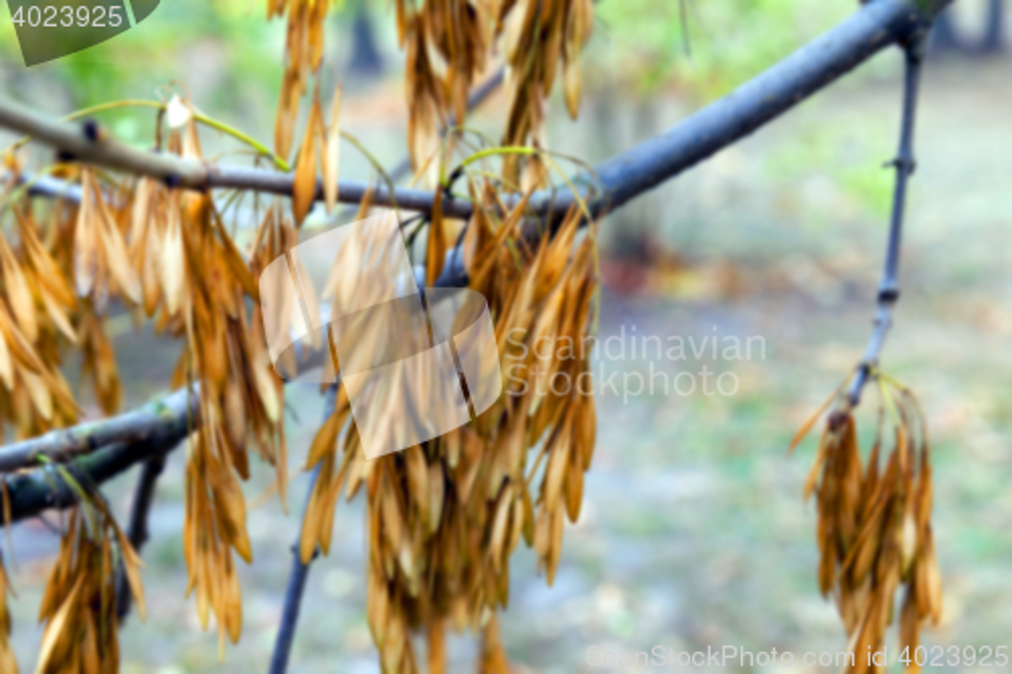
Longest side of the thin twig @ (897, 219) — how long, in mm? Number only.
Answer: 145
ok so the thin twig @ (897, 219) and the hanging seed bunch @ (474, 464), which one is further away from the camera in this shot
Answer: thin twig
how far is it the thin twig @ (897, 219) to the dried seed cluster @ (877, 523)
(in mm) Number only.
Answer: 122
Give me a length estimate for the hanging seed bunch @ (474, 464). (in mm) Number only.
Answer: 153
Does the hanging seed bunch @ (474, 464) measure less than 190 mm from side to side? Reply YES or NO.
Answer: YES
